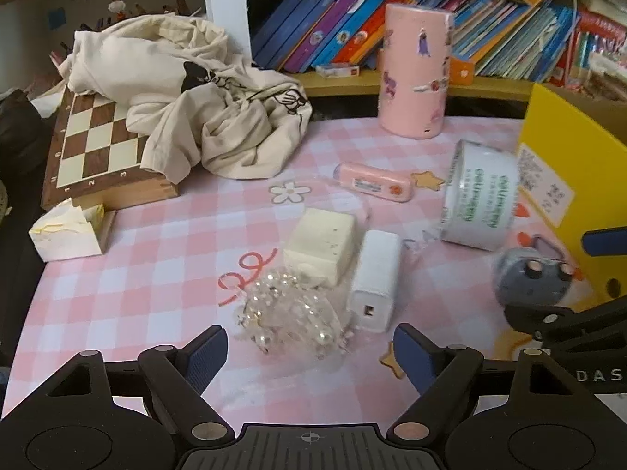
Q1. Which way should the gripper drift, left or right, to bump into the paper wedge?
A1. Left.

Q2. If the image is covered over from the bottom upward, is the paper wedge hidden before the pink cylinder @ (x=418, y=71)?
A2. Yes.

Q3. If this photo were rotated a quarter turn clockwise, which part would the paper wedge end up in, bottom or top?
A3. Top.

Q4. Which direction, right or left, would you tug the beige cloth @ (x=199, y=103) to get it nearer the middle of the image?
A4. Right.

